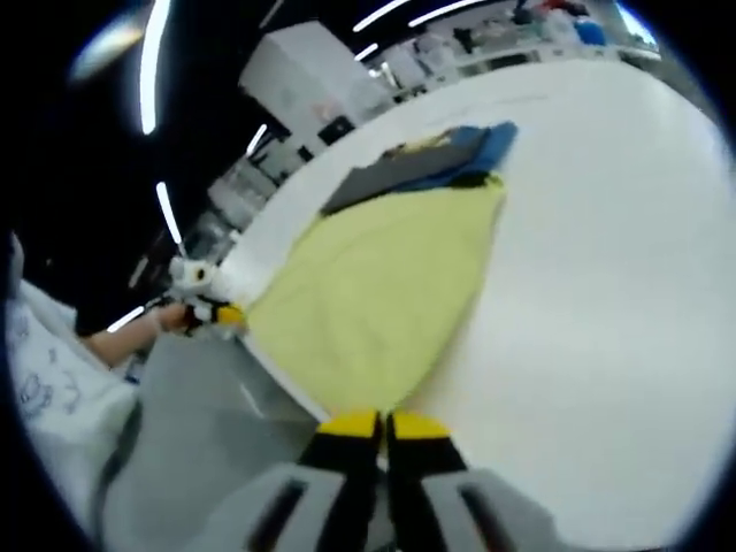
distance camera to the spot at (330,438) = 3.2 in
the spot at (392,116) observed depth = 30.3 in
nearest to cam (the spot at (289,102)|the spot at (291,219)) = the spot at (291,219)
